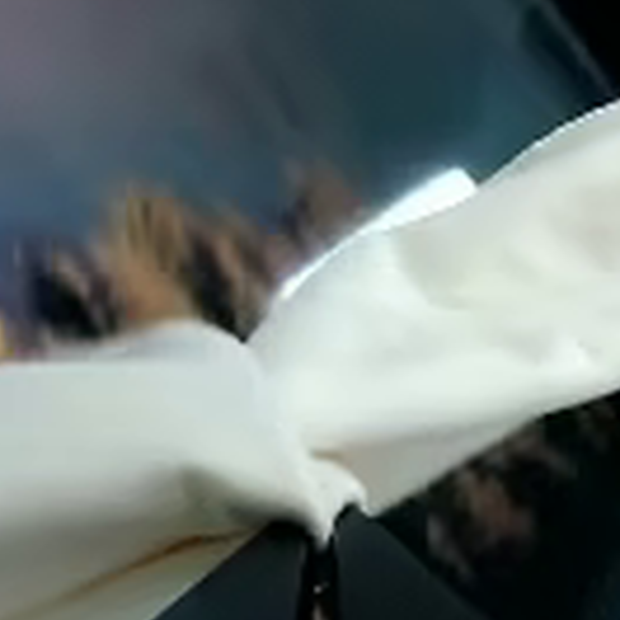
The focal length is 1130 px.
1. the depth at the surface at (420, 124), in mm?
Around 962 mm.
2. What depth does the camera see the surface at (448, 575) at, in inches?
Roughly 29.2 in from the viewpoint.
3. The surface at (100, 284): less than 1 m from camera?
yes
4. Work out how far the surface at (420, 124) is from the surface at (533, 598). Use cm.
~40.9 cm
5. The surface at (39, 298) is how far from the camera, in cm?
About 67.6 cm.
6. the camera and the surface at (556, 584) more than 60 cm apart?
yes
